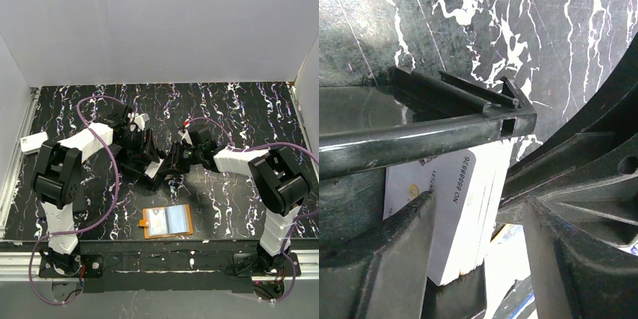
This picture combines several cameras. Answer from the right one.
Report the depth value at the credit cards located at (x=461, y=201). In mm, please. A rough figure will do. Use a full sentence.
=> The credit cards located at (x=461, y=201) are at a depth of 141 mm.
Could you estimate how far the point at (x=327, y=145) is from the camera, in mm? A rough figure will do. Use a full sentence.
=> From where the picture was taken, the point at (x=327, y=145) is about 75 mm away.
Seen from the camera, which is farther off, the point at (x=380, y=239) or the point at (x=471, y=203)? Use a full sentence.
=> From the camera's viewpoint, the farther of the point at (x=380, y=239) and the point at (x=471, y=203) is the point at (x=471, y=203).
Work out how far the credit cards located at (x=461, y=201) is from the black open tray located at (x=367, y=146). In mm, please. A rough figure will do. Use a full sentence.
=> The distance separating the credit cards located at (x=461, y=201) and the black open tray located at (x=367, y=146) is roughly 68 mm.
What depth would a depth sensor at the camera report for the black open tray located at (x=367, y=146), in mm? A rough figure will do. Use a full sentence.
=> The camera's distance to the black open tray located at (x=367, y=146) comes out to 81 mm.
